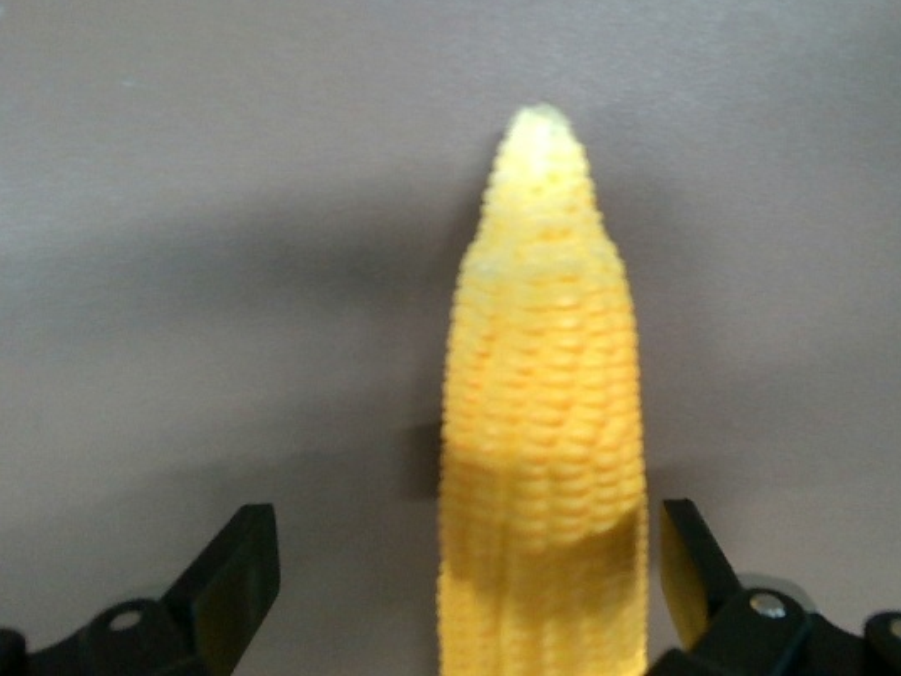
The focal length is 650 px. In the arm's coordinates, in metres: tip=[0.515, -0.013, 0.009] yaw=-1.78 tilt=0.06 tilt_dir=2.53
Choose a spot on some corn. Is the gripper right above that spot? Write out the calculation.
Corn: pixel (540, 491)
Spot straight below the gripper: (470, 511)
Offset right in the picture: about 0.017 m
Offset up in the picture: about 0.023 m
Picture right, in the arm's axes = (cos(yaw), sin(yaw)) = (cos(-1.78), sin(-1.78)) = (-0.208, -0.978)
Picture up, in the arm's axes = (-sin(yaw), cos(yaw)) = (0.978, -0.208)
Move = offset right * picture right + offset up * picture up = 0.017 * (-0.208, -0.978) + 0.023 * (0.978, -0.208) = (0.019, -0.021) m
New position = tip + move = (0.515, -0.013) + (0.019, -0.021) = (0.534, -0.034) m
Length of the move = sqrt(0.019^2 + (-0.021)^2) = 0.028 m
Lined up (within 0.02 m)? 0.028 >= 0.02, so no
